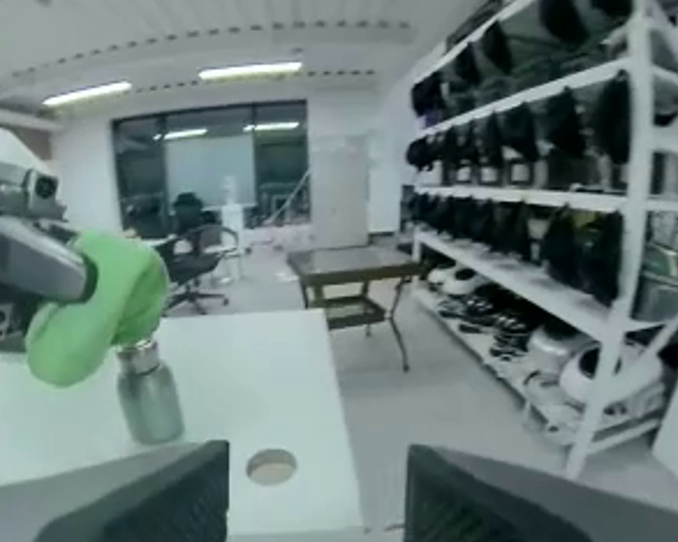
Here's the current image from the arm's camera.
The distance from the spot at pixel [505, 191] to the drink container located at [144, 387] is 5.4 ft.
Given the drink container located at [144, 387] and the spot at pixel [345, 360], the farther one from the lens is the spot at pixel [345, 360].
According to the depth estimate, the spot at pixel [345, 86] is 16.5 ft from the camera.
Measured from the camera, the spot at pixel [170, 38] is 10.7 ft away.
